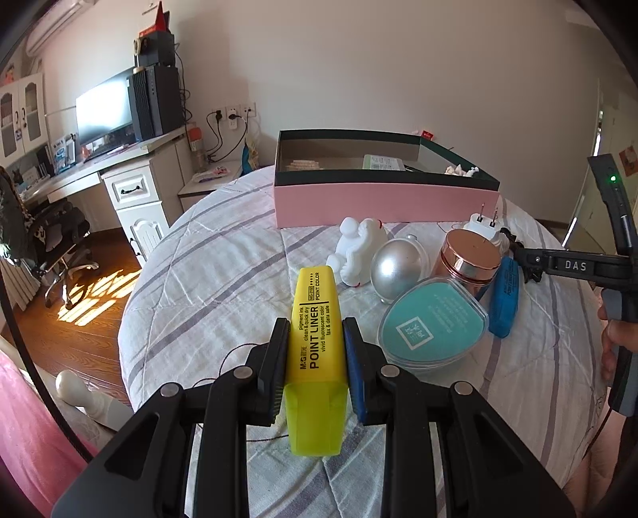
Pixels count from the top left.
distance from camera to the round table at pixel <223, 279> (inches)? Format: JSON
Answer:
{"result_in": 7.3}
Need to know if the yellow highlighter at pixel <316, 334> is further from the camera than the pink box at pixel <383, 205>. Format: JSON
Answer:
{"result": false}
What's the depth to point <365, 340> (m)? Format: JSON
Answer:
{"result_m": 0.145}
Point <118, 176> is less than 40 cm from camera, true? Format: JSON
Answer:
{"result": false}
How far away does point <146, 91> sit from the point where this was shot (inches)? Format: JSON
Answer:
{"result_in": 28.3}
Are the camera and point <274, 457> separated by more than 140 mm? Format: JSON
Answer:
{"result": false}
